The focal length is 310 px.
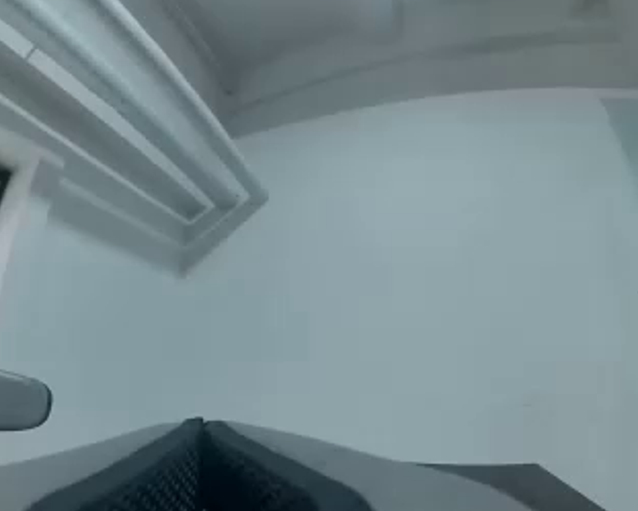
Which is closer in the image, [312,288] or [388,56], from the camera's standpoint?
[312,288]

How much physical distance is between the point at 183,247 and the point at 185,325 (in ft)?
1.726

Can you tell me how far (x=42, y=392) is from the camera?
97mm

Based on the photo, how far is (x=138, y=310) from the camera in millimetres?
1430

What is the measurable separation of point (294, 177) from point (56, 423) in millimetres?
1834

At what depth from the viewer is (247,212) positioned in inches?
74.93

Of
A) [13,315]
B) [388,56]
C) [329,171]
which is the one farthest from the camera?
[388,56]

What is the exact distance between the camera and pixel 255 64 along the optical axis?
8.391ft

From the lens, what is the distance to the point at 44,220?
900mm

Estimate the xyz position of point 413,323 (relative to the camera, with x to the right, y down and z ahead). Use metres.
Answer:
(0.457, 0.314, 1.539)

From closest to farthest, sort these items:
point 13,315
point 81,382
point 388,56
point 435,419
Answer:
point 13,315 → point 81,382 → point 435,419 → point 388,56

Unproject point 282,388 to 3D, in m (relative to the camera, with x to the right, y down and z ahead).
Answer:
(-0.157, 0.672, 1.510)

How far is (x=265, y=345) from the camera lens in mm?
1597

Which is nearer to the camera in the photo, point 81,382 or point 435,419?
point 81,382

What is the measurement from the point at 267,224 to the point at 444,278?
0.991 m

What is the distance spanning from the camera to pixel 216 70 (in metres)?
2.391

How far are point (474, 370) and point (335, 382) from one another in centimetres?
64.8

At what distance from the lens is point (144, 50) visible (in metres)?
0.842

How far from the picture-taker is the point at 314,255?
173.2 cm

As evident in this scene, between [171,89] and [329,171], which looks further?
[329,171]

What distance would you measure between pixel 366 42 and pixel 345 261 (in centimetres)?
191.9

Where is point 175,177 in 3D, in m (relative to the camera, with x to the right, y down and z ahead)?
(-0.785, -0.458, 1.599)

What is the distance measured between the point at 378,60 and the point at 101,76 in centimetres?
207.5
